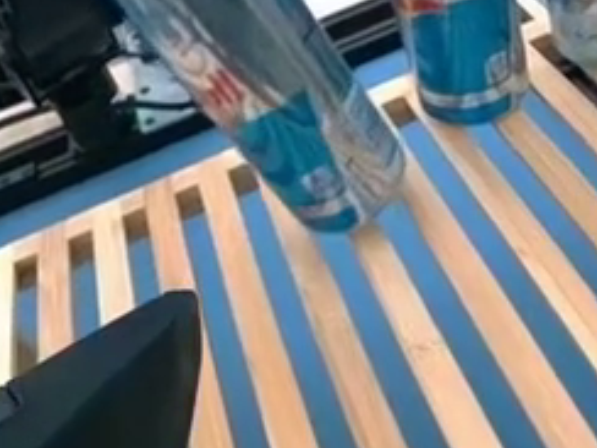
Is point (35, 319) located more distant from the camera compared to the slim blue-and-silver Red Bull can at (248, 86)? yes
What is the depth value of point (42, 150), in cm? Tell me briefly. The range from the camera to point (42, 150) is 75.6 centimetres.
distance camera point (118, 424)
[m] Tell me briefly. Point (118, 424) appears at a camera distance of 0.084 metres.
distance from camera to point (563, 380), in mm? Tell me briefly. In camera coordinates, point (563, 380) has a depth of 274 millimetres.
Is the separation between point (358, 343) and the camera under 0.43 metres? yes
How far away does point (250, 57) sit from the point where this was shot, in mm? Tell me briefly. From where the picture was taken, point (250, 57) is about 272 millimetres away.
